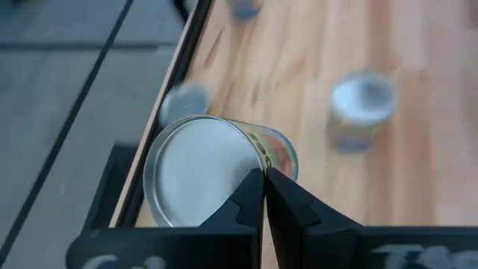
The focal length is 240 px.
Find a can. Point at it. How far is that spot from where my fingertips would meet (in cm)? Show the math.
Where the fingertips would meet: at (263, 179), depth ~ 11.0 cm
Can: at (364, 96), depth ~ 26.9 cm
Forward = object depth - fingertip depth = 26.9 - 11.0 = 15.9 cm
Right of the fingertips ~ 12.7 cm
Down from the fingertips ~ -6.4 cm
Straight-line distance = sqrt(forward**2 + right**2 + down**2) = sqrt(15.9**2 + 12.7**2 + (-6.4)**2) = 21.3 cm
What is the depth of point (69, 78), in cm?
188.0
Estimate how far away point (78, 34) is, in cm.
209.5
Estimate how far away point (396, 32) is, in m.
0.403
